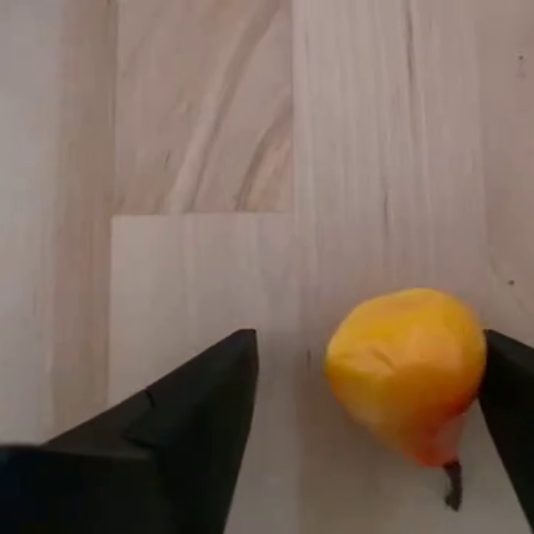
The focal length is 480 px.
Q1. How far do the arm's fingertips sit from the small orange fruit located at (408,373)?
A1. 2.7 centimeters

